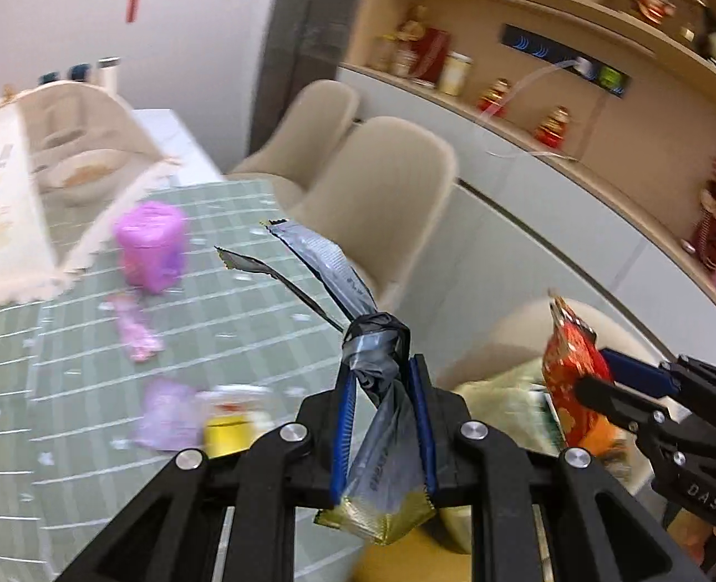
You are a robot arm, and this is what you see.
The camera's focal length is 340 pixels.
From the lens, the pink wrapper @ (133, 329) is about 33.8 cm away.
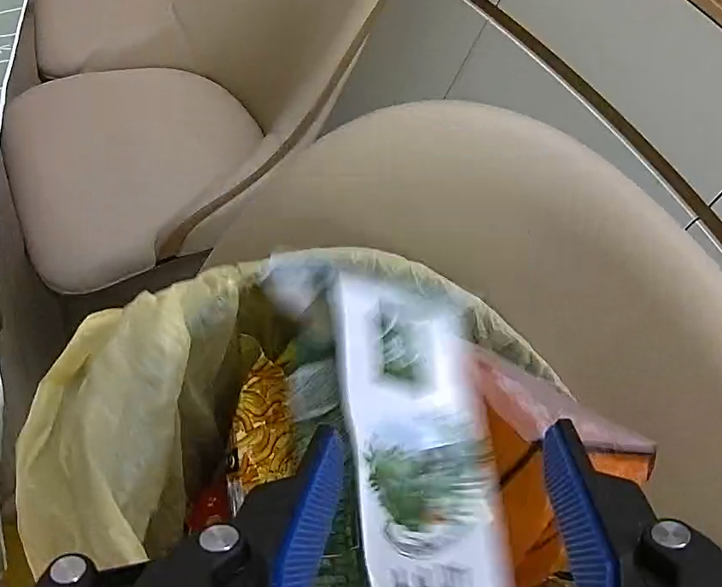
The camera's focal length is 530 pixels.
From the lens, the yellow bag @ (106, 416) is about 12.9 cm away.
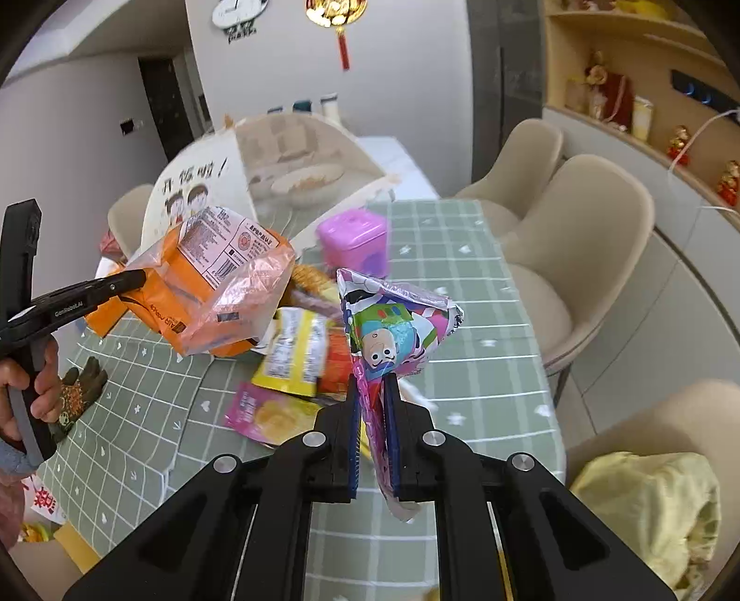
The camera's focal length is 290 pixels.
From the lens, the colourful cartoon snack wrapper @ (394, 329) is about 11.9 cm away.
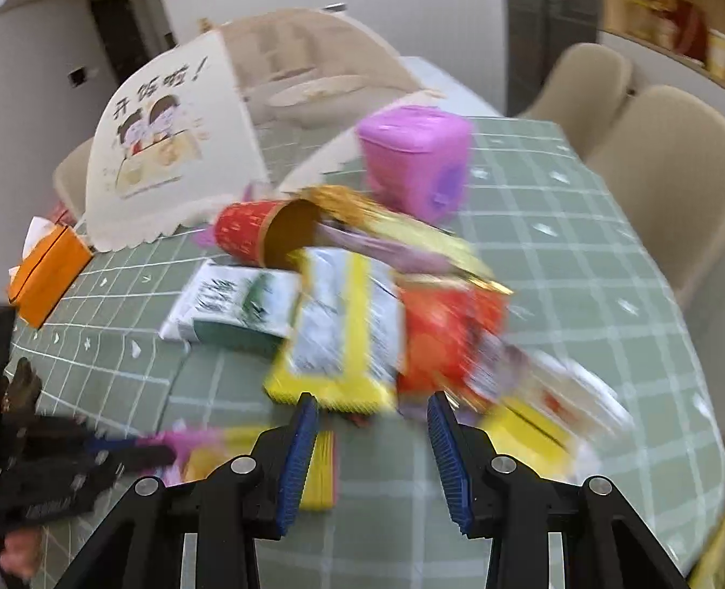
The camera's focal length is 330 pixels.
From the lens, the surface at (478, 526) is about 5.9 cm away.
